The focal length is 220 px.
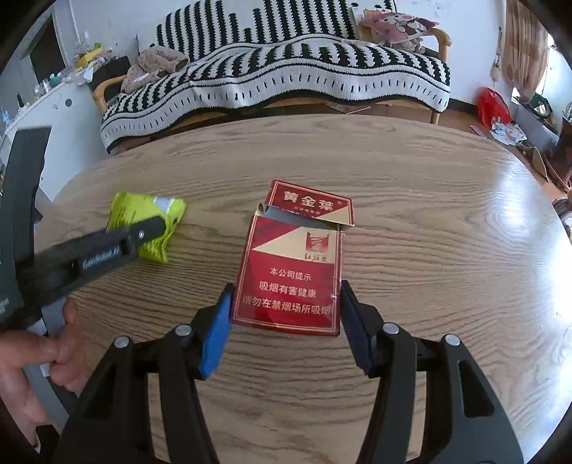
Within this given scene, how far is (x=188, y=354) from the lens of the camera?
0.064 metres

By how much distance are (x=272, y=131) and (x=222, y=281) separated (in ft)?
0.723

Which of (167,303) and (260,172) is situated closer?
(167,303)

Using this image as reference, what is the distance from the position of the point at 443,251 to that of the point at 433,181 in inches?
3.60

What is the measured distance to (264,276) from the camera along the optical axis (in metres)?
0.112

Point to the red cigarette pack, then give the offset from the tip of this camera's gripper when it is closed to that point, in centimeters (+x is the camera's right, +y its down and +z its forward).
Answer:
(293, 271), offset (0.3, -1.7, -1.6)

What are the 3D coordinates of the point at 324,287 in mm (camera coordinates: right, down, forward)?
(19, 27, 110)

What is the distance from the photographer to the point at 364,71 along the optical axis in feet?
1.910

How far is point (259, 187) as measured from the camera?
0.221 meters

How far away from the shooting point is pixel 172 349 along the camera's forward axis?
6.1cm

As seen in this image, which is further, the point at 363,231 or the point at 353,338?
the point at 363,231

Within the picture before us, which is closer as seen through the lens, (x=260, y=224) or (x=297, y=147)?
(x=260, y=224)

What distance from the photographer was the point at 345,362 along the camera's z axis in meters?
0.122

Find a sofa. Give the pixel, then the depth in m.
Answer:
[286,71], 0.615 m

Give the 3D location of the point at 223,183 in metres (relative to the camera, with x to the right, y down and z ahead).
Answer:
(-0.071, -0.057, 0.235)

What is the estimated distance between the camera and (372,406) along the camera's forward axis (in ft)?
0.329

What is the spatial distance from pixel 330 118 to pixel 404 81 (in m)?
0.621

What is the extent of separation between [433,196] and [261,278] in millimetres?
192

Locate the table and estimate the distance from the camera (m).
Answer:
(429, 250), 0.157 m

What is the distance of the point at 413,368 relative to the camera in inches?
2.01
